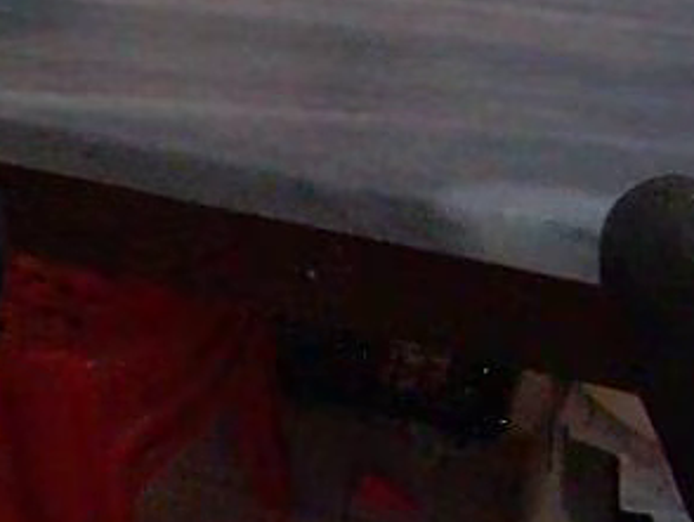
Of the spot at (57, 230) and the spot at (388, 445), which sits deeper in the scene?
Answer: The spot at (388, 445)
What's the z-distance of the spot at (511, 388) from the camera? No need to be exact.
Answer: 91 centimeters
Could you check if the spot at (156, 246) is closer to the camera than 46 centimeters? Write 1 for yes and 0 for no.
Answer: 1
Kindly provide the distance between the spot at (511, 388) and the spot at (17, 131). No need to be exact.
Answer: 76 centimeters
